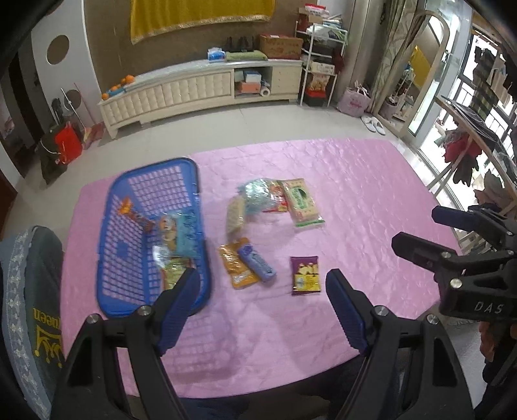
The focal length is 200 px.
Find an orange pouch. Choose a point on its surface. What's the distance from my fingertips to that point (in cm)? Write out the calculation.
Where the fingertips would meet: pixel (261, 268), depth: about 13.1 cm
Orange pouch: pixel (233, 267), depth: about 35.0 cm
Forward = object depth - fingertip depth = 35.0 - 13.1 = 21.9 cm
Right of the fingertips: about -5.1 cm
Down from the fingertips: about 5.7 cm
Distance = sqrt(forward^2 + right^2 + down^2) = sqrt(21.9^2 + (-5.1)^2 + 5.7^2) = 23.2 cm
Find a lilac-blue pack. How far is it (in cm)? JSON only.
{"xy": [257, 263], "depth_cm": 34.1}
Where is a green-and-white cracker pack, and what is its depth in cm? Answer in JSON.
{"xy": [302, 202], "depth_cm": 42.5}
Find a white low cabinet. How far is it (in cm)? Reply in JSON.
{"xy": [200, 87], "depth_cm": 122.8}
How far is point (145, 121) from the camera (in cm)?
128.1
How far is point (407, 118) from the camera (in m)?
1.308
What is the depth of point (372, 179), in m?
0.498
